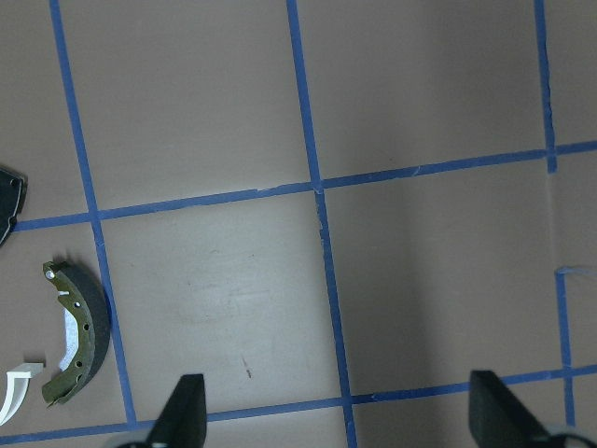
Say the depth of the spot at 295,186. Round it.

Roughly 45 cm from the viewpoint.

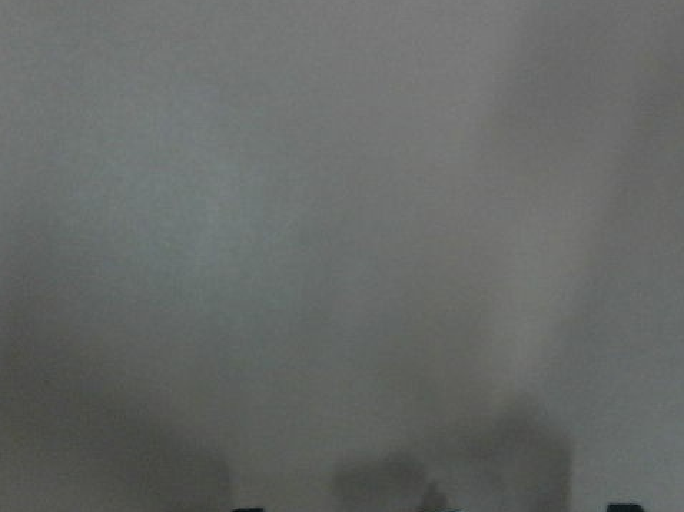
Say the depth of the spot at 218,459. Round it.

Roughly 15 cm from the viewpoint.

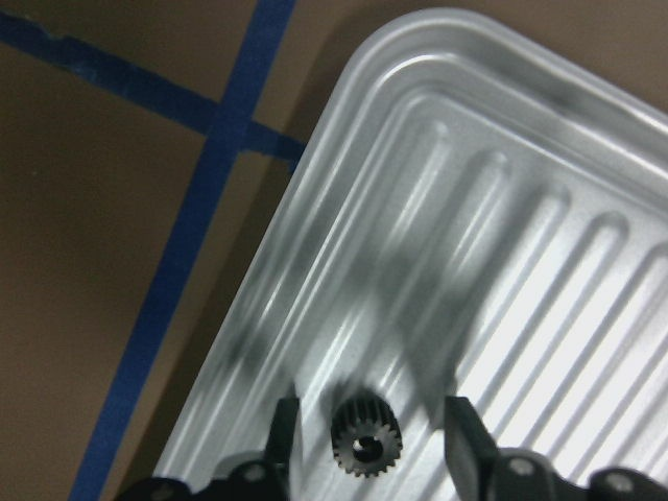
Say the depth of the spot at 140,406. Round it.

Roughly 16 cm from the viewpoint.

